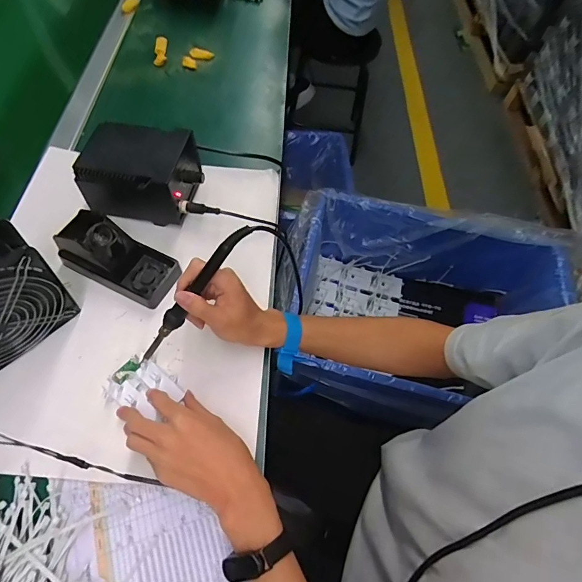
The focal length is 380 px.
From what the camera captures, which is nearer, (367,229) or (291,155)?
(367,229)

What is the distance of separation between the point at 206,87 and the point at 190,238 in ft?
1.126

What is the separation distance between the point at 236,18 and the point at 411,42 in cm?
151.4

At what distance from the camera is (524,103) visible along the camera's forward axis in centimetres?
148.9

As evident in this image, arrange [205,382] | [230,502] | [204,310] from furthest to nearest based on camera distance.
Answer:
1. [205,382]
2. [204,310]
3. [230,502]

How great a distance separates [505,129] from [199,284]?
4.865ft

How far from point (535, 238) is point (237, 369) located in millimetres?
664

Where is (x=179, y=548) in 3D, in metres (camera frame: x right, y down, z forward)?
(-0.111, 0.255, 0.365)

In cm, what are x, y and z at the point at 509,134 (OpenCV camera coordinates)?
(78.1, -56.2, 143.3)

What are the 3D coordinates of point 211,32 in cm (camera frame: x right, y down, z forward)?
(-16.7, -53.6, 79.3)

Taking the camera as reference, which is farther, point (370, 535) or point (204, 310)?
point (370, 535)

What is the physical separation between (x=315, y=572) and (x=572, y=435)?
15.17 inches

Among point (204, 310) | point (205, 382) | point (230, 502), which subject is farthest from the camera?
point (205, 382)

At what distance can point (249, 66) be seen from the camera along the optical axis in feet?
2.485

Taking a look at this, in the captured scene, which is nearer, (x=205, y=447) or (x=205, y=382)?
(x=205, y=447)

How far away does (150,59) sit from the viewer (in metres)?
0.738

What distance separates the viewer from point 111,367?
447 millimetres

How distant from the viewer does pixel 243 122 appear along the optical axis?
703 mm

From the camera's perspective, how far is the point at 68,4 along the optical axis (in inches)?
55.69

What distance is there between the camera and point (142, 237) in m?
0.552

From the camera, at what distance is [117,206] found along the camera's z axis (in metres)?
0.535

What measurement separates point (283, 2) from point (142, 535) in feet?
3.612

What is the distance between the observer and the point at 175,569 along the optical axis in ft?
1.169
